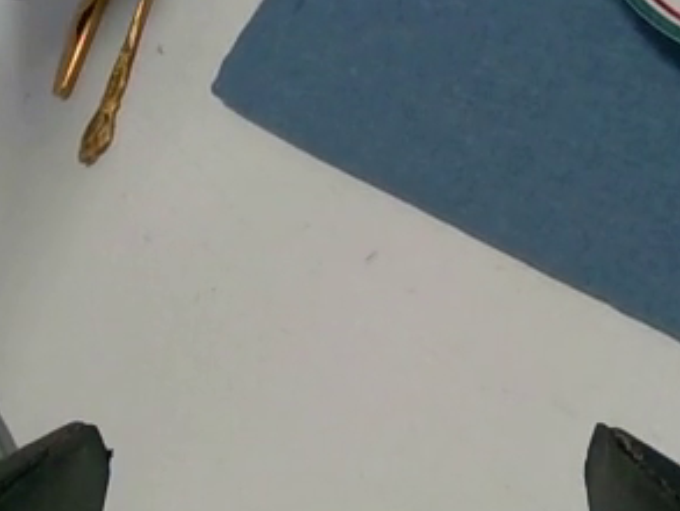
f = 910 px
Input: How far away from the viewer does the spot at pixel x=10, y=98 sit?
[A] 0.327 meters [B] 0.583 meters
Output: B
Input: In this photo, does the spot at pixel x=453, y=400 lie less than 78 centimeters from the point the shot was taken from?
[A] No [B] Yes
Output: B
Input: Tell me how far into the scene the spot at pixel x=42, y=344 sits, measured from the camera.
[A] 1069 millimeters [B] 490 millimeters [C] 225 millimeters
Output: B
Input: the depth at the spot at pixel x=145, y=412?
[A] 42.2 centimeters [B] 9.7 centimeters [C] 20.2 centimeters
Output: A
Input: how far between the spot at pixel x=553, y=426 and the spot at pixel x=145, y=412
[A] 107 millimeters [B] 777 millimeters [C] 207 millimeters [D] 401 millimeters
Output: C
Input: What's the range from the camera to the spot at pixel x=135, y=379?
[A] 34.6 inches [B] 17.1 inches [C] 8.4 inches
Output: B
